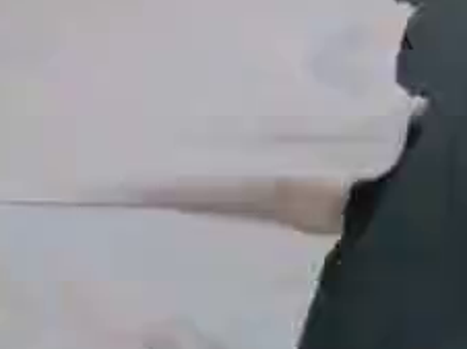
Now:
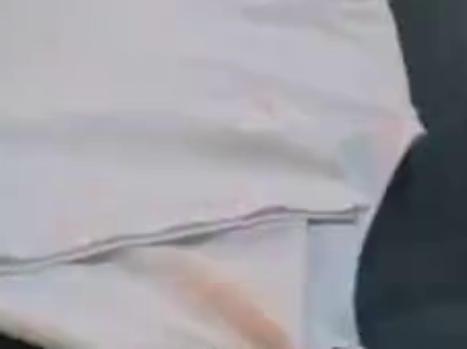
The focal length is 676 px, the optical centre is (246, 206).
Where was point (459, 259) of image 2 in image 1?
out of view
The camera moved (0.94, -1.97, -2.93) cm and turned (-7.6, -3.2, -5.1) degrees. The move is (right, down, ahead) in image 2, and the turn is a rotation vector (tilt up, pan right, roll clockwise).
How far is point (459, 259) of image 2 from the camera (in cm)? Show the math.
In image 1: out of view, so can't triangulate
Estimated depth ≈ 31.4 cm
